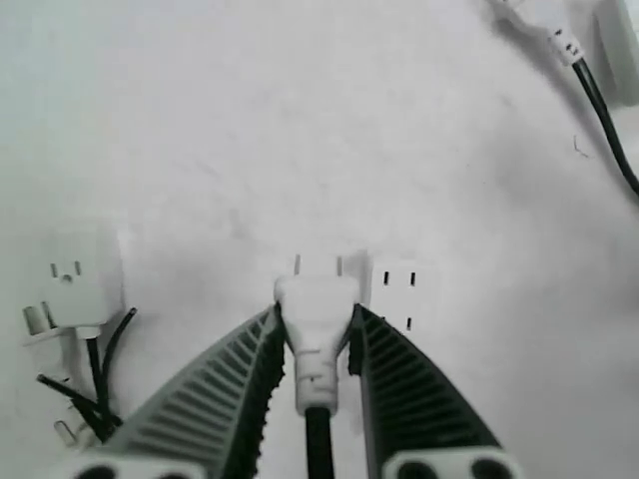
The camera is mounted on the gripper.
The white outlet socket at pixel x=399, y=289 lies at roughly 22.9 centimetres from the camera.
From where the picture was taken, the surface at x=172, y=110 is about 22.1 centimetres away.
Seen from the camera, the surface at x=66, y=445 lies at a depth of 25.9 centimetres.
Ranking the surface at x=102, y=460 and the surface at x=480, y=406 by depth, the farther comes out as the surface at x=480, y=406.
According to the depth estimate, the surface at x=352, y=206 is 22.2 centimetres from the camera.
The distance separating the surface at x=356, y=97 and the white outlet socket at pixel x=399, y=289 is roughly 9.7 centimetres.
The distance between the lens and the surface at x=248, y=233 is 22.8 centimetres.
